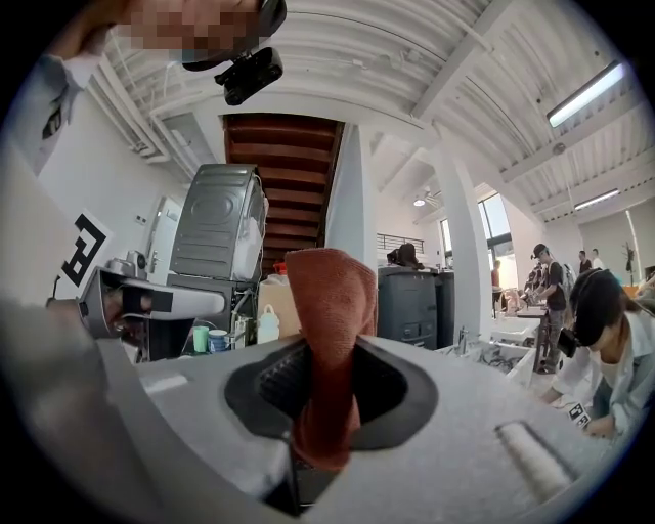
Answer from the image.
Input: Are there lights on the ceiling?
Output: Yes, there are.
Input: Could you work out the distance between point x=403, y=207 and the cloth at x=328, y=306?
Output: 3703 mm.
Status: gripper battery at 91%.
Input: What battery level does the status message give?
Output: The gripper battery is at 91%.
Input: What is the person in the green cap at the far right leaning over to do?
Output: The cap is black, not green; they're working with their hands low down.
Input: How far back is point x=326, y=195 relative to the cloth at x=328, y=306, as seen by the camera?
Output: 1873 mm.
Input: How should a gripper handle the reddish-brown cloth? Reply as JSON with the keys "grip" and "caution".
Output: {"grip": "pinch a fold of the fabric firmly", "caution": "lift it clear so that it doesn't snag on nearby things"}
